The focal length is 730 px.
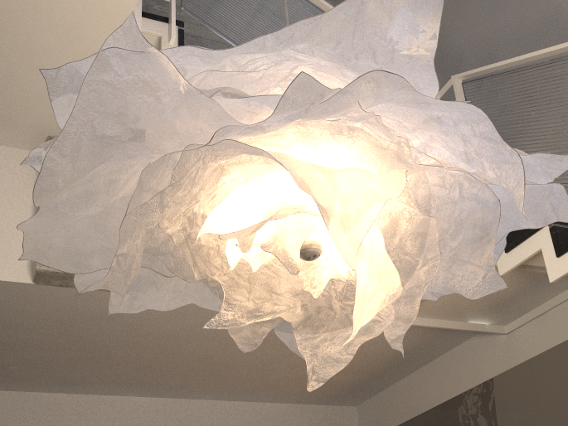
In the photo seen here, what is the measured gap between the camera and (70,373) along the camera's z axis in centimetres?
505

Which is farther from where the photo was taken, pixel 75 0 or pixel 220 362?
pixel 220 362

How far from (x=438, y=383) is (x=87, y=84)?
15.1ft

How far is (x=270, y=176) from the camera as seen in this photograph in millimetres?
1335

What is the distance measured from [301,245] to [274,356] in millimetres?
3870

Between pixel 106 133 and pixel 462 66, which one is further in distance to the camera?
pixel 462 66

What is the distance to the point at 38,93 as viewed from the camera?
3.79 meters

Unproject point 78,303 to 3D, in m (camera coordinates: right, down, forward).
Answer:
(-1.14, 0.50, 4.06)

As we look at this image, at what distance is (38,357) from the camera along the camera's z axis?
4.74 meters

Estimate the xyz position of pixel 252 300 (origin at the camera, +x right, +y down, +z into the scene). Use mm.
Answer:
(-65, 182, 1517)

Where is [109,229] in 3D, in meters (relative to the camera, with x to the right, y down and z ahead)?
(-0.35, 0.03, 1.48)

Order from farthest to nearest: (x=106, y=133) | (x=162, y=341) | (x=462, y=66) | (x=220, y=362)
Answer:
(x=462, y=66) > (x=220, y=362) > (x=162, y=341) > (x=106, y=133)

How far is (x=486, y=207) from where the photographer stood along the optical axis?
1525mm

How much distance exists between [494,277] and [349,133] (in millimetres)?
466

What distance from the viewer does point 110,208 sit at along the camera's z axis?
1.44 m

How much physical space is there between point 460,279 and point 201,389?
430cm

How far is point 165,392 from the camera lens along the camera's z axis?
220 inches

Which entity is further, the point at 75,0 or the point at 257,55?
the point at 75,0

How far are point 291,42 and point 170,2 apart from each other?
277cm

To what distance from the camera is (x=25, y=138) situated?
4101mm

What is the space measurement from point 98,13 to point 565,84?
2.07 meters

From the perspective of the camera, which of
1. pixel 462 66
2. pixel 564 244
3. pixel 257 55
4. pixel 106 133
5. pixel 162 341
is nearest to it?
pixel 106 133

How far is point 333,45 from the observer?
119 centimetres
